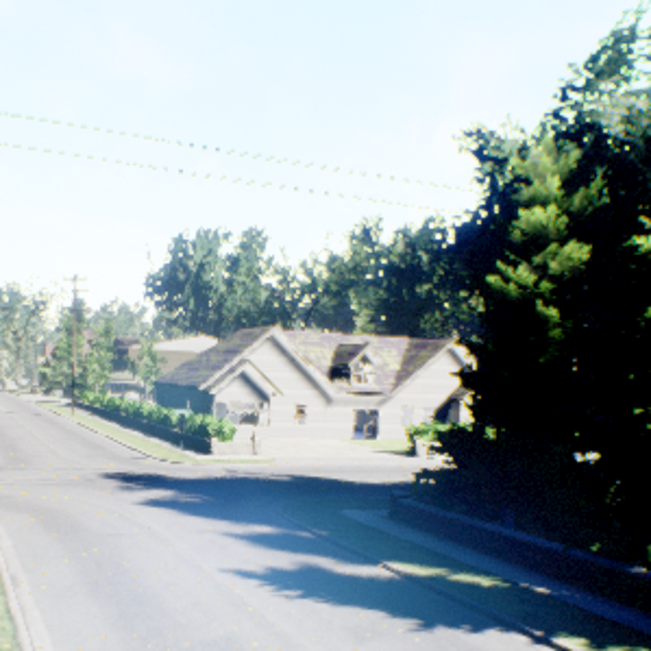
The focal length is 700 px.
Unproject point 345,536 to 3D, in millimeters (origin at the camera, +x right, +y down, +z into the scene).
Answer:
(545, 5936, 19208)

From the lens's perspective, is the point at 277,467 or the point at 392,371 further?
the point at 392,371

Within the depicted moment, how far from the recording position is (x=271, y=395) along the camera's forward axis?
4765 cm

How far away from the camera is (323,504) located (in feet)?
78.9

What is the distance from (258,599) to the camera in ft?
43.4

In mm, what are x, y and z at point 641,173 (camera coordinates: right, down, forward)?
(8210, -3757, 22188)

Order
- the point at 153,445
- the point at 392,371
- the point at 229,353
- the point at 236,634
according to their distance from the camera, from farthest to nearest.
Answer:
the point at 392,371 → the point at 229,353 → the point at 153,445 → the point at 236,634

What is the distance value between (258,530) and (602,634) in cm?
948

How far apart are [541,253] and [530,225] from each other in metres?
0.84

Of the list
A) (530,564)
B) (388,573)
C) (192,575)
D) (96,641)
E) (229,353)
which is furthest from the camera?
(229,353)

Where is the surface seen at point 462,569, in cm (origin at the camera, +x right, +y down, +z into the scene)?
(323, 589, 1680)

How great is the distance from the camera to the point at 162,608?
12.1 metres

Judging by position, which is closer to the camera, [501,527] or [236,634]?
[236,634]

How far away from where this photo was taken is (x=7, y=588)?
12.0 metres

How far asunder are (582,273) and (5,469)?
862 inches

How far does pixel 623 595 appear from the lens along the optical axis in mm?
15410

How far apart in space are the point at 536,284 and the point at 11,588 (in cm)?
1501

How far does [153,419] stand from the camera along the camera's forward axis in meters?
47.0

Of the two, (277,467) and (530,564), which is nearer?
(530,564)

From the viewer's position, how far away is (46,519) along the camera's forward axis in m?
18.4

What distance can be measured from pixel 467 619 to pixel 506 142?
1667 cm

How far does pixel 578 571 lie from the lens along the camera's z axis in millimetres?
16416

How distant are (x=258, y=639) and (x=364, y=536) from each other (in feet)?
28.1
